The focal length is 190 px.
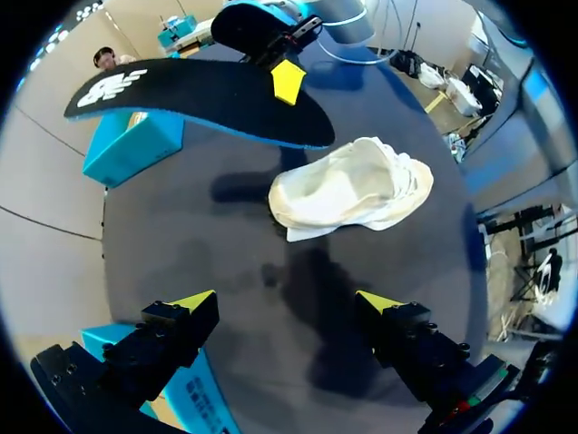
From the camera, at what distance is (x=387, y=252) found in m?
0.29

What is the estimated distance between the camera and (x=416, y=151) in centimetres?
33.5

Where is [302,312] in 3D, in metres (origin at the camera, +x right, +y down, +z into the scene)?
(0.023, 0.157, 0.286)

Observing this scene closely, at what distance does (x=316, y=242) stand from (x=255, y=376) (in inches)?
10.93

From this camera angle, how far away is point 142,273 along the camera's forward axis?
1.082ft

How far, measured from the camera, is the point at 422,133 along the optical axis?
0.34m

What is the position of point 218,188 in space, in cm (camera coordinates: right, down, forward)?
(-13.9, -5.7, 35.7)

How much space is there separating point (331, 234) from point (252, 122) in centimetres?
24.1

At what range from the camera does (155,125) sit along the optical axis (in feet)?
0.96

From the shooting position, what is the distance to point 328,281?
0.29m

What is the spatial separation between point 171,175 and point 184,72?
35.9cm

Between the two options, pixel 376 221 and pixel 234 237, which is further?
pixel 234 237

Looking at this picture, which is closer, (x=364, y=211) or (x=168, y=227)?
(x=364, y=211)

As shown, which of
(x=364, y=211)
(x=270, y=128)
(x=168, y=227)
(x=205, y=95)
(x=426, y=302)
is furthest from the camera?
(x=168, y=227)

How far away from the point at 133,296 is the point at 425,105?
228.7 centimetres

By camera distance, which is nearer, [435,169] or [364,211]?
[364,211]

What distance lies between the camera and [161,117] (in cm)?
31.3

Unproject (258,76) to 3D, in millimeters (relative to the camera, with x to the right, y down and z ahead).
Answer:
(-25, -116, 126)

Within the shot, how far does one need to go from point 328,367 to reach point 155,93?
409 mm

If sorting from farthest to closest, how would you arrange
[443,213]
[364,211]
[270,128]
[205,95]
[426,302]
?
[443,213]
[426,302]
[364,211]
[270,128]
[205,95]

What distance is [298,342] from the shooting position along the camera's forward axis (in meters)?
0.27

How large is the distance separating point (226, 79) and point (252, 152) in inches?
10.55

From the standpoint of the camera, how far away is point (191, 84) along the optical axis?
0.289ft
